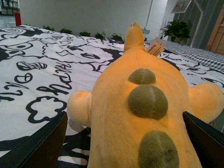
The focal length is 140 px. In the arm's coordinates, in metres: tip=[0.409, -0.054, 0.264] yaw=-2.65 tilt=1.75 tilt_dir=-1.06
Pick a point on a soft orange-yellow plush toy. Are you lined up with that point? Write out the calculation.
Soft orange-yellow plush toy: pixel (112, 119)
Where the gripper would land if lowered vertically: (122, 116)
Gap right in the picture: about -0.008 m
Gap up in the picture: about -0.011 m
Picture right, in the arm's axes = (cos(yaw), sin(yaw)) = (cos(-2.65), sin(-2.65)) = (-0.882, -0.472)
Picture up, in the arm's axes = (-sin(yaw), cos(yaw)) = (0.472, -0.882)
Move = gap right * picture right + gap up * picture up = -0.008 * (-0.882, -0.472) + (-0.011) * (0.472, -0.882) = (0.002, 0.013) m
Goal = tip + move = (0.409, -0.054) + (0.002, 0.013) = (0.411, -0.041) m
Length of the move = sqrt(0.002^2 + 0.013^2) = 0.013 m
Lined up (within 0.02 m)? 0.013 < 0.02, so yes
